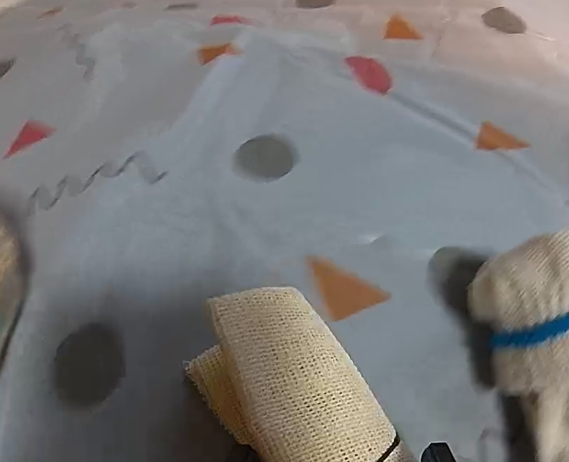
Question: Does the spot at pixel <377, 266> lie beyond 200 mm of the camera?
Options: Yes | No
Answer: No

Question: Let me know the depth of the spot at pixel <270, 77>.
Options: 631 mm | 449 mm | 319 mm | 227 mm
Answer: 227 mm

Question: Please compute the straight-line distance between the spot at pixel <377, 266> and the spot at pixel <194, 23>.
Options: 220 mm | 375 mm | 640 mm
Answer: 220 mm

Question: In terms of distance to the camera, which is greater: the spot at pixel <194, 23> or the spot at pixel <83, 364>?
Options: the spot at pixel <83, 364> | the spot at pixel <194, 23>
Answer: the spot at pixel <194, 23>

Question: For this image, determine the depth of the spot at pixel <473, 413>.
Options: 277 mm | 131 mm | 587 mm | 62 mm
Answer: 131 mm

